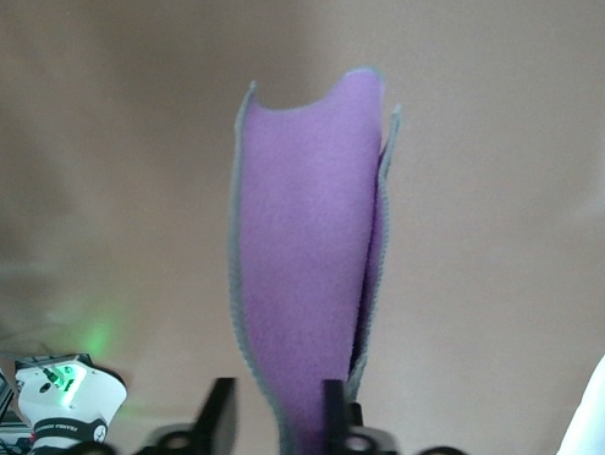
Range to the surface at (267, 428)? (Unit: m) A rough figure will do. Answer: 1.03 meters
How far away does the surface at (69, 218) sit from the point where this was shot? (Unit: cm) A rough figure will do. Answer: 70 centimeters
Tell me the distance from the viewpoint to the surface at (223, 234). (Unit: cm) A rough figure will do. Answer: 71 centimeters
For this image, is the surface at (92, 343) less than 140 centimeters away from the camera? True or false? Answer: true
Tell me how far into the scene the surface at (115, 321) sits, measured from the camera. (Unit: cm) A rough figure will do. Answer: 84 centimeters
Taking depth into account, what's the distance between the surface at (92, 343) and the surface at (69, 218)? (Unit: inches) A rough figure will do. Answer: 11 inches
